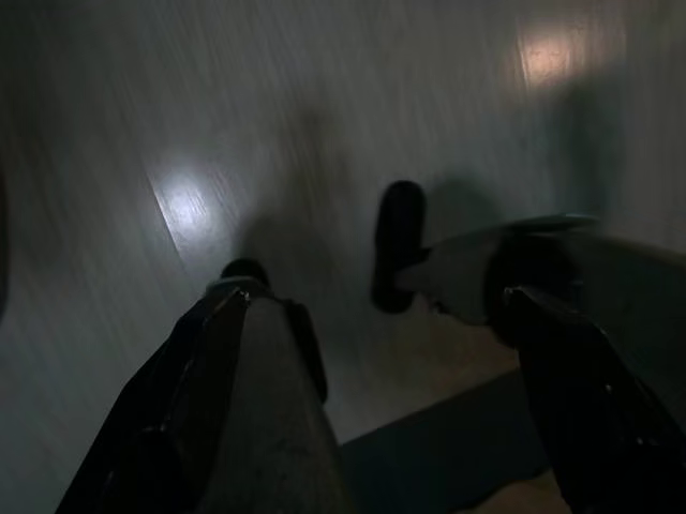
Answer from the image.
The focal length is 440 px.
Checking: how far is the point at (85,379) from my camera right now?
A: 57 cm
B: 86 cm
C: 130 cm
A
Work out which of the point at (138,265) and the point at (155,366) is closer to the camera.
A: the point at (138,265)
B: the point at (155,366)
B
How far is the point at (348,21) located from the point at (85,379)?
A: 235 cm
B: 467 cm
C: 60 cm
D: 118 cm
C
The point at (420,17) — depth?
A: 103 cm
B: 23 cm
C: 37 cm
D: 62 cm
D
